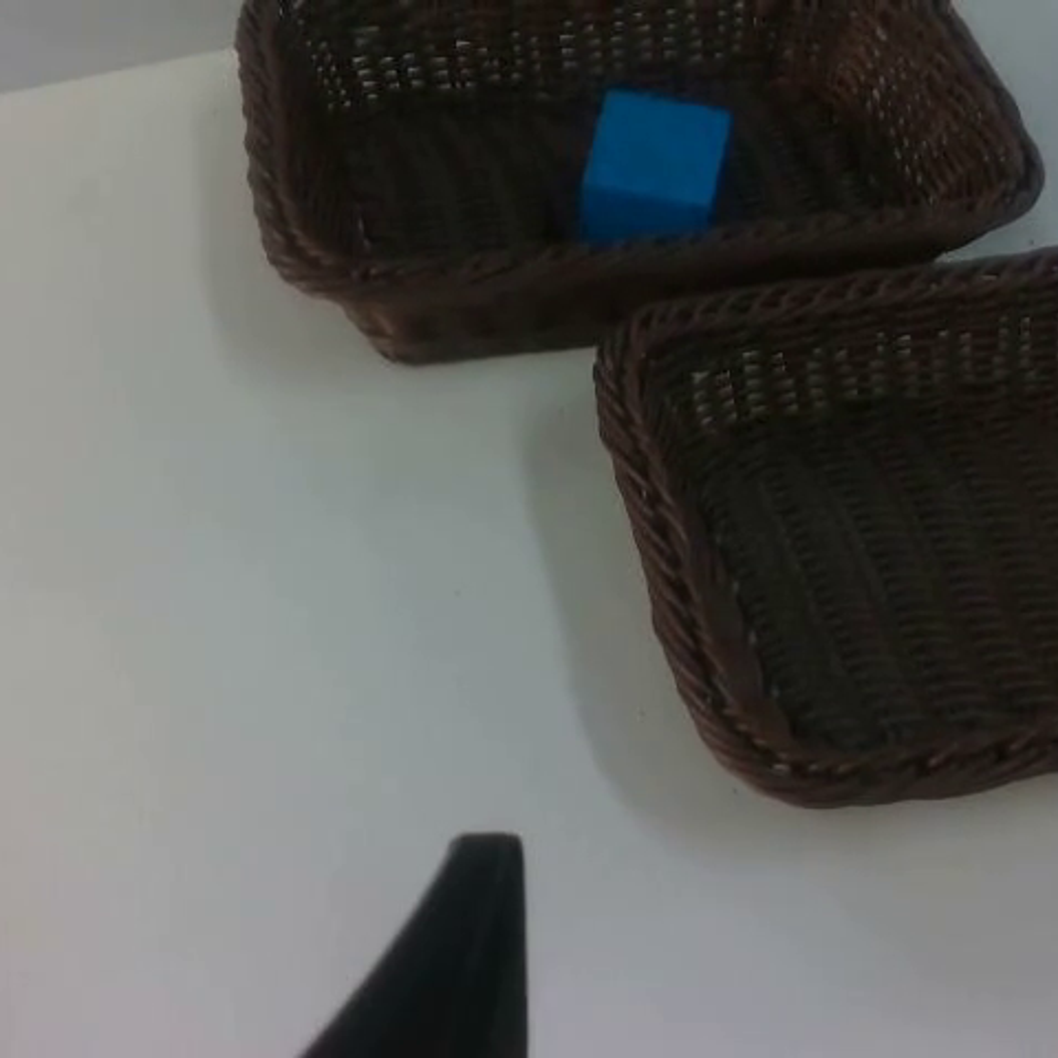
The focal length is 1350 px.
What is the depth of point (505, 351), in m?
0.532
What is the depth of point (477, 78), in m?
0.595
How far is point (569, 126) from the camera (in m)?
0.595
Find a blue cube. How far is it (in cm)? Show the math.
Pixel: (657, 148)
Edge pixels: (589, 163), (717, 186)
Span in pixels = √((717 − 589)² + (186 − 163)²) = 130 px
Real span ≈ 4.8 cm
Distance from the camera = focal length × real span ÷ span in pixels = 1350 × 4.8 ÷ 130 = 49.8 cm
